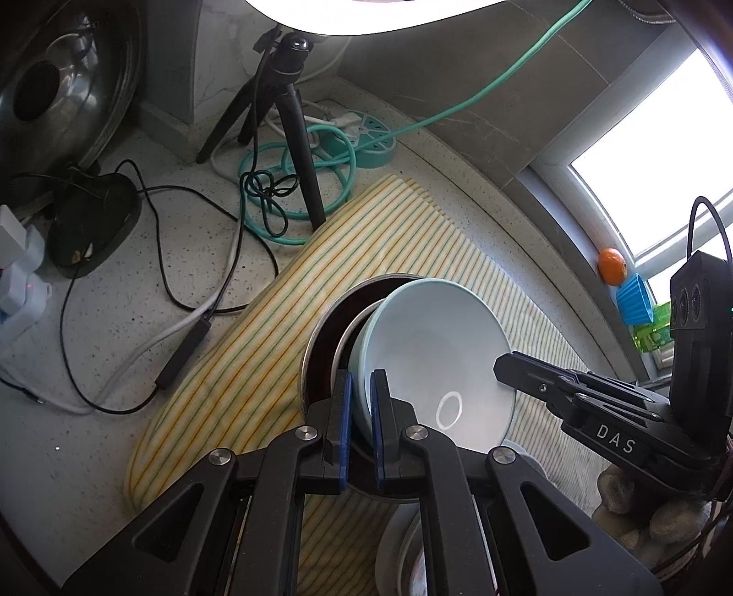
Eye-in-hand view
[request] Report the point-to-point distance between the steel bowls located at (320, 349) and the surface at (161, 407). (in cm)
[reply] 13.9
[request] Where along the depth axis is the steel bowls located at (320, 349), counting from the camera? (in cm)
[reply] 15.0
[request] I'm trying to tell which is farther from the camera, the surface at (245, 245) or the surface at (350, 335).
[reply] surface at (245, 245)
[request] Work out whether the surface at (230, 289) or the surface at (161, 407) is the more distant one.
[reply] surface at (230, 289)
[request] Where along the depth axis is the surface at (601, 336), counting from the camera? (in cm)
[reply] 45.0
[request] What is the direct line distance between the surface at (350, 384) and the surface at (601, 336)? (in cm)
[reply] 63.3
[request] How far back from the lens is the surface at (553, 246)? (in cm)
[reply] 41.4
